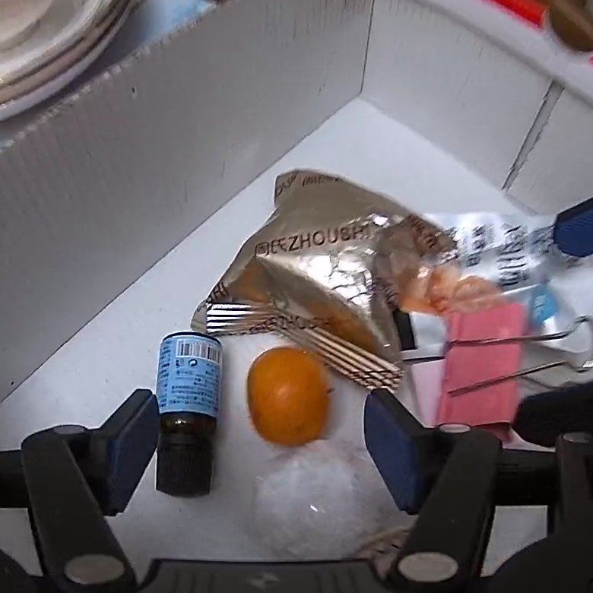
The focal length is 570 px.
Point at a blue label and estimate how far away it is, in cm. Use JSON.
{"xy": [190, 361], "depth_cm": 21.0}
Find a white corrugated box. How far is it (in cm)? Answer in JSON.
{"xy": [21, 306], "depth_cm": 20.2}
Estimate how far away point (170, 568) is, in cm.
6.1
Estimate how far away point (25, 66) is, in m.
0.277
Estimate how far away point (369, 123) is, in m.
0.307
